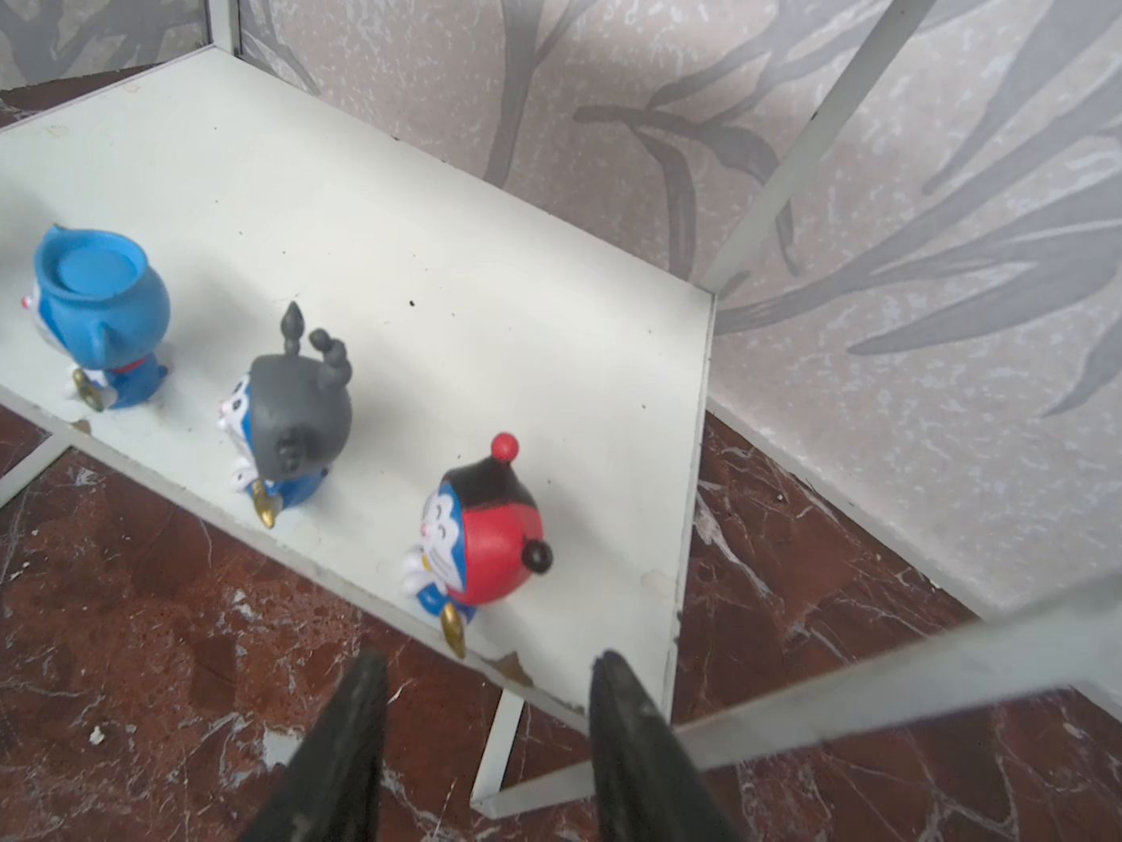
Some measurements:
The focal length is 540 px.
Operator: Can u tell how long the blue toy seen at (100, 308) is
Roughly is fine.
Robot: About 5 cm
